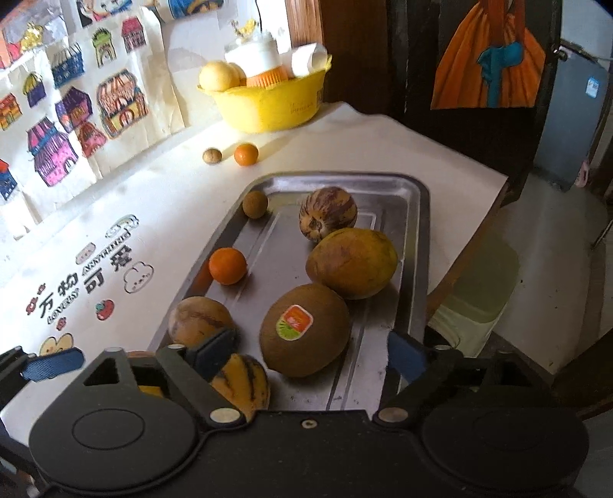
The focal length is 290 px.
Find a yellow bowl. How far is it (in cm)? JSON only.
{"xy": [286, 104], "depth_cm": 36.0}
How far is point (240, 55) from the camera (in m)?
0.322
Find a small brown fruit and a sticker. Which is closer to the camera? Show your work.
Small brown fruit: at (256, 201), depth ≈ 29.6 cm
Sticker: at (294, 322), depth ≈ 17.0 cm
Depths: 17.0 < 29.6
Closer to the camera: sticker
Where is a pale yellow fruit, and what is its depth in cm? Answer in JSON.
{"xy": [218, 76], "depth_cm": 32.0}
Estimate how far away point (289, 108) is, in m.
0.369
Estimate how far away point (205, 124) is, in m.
0.471
